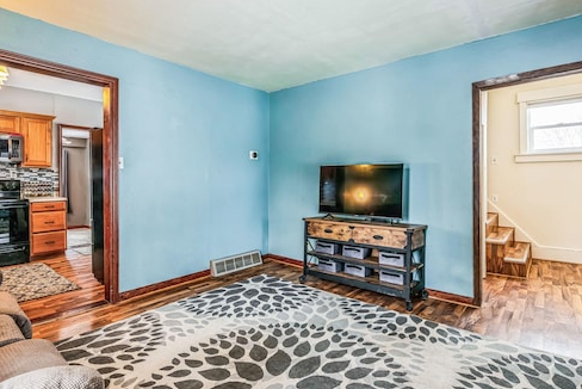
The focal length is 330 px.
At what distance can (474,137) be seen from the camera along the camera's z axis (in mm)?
3268

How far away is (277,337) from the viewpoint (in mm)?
2635

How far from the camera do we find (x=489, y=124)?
5436mm

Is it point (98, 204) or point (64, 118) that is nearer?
point (98, 204)

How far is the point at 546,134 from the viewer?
5.05m

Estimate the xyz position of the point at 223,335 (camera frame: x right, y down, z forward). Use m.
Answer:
(-0.54, 1.10, 2.63)

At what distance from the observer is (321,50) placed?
339 centimetres

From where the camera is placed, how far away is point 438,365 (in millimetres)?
2289

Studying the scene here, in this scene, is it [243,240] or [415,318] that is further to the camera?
[243,240]

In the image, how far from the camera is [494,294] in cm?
373

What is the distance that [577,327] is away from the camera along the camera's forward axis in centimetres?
289

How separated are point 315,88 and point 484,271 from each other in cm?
327

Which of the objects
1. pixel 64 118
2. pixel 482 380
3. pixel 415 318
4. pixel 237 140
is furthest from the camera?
pixel 64 118

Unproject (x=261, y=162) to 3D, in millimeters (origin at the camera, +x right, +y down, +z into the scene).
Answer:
(-464, -506, 5002)

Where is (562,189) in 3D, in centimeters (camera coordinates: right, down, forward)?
(397, -10, 495)

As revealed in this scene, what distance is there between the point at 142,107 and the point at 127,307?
2.05 meters

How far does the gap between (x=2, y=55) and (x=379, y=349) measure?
12.2 feet

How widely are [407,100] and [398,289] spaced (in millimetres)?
2042

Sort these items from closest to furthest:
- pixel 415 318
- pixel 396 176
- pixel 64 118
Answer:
pixel 415 318, pixel 396 176, pixel 64 118

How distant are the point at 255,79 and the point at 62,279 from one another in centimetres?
352

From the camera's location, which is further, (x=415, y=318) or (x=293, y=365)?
(x=415, y=318)

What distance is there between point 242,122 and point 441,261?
3075 millimetres

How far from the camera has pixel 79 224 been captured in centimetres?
786
